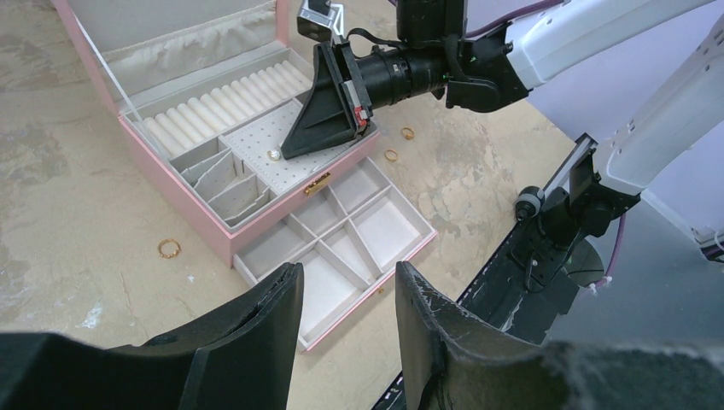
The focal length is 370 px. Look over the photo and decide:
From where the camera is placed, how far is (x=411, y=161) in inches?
22.16

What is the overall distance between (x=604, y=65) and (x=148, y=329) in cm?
80.1

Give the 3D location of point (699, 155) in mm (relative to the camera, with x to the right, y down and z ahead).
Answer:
(579, -93, 633)

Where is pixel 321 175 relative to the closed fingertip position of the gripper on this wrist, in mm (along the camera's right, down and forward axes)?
(-43, -61, 257)

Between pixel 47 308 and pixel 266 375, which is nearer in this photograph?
pixel 266 375

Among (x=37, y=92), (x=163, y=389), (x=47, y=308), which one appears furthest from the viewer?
(x=37, y=92)

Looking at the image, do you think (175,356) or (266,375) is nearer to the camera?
(175,356)

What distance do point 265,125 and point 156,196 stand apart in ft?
0.479

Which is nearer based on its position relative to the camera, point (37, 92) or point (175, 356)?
point (175, 356)

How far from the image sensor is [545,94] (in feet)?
2.462

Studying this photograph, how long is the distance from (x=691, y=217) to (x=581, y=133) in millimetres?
251

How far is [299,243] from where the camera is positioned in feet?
1.401

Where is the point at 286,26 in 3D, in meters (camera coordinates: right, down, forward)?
(-0.104, -0.232, 0.467)

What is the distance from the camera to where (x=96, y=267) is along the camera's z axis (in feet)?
1.170

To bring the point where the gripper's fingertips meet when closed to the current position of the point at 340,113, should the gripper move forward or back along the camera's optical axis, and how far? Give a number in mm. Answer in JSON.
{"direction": "forward", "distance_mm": 240}

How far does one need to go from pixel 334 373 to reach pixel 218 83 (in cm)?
34.9

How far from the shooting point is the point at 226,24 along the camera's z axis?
409mm

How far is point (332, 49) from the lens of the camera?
37.9 cm

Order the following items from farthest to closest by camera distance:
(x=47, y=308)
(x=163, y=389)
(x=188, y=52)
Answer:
1. (x=188, y=52)
2. (x=47, y=308)
3. (x=163, y=389)

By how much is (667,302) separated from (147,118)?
768 millimetres

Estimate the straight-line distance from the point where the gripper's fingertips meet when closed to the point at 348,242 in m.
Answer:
0.302

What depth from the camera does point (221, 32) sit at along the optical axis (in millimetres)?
406

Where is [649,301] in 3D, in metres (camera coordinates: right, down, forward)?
(0.438, 0.144, 0.563)

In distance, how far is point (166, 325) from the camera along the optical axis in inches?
13.86

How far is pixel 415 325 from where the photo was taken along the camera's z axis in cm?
9.1

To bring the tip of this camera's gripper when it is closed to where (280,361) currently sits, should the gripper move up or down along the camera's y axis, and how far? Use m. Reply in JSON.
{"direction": "down", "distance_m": 0.019}

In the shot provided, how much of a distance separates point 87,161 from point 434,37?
401 mm
